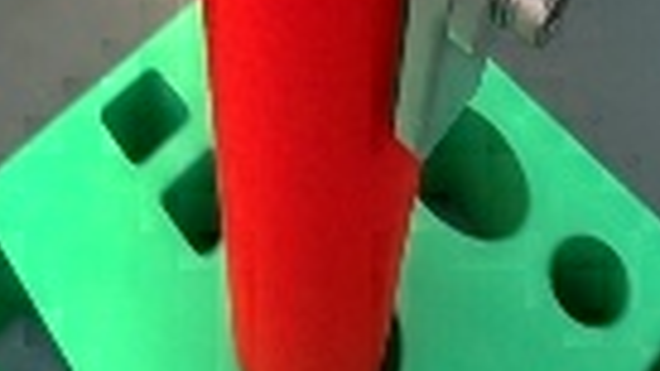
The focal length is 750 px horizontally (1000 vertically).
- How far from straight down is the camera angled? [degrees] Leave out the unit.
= 33
